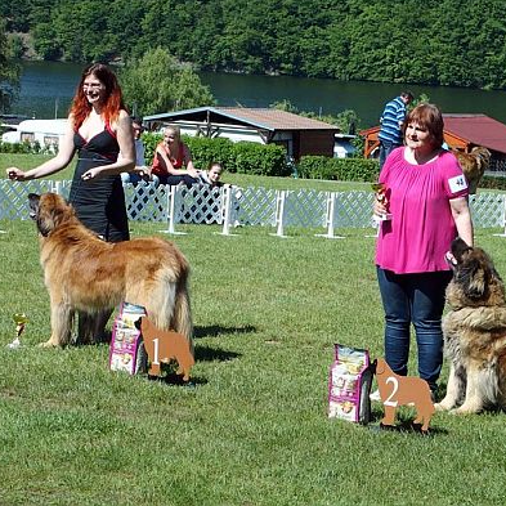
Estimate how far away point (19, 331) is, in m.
8.055
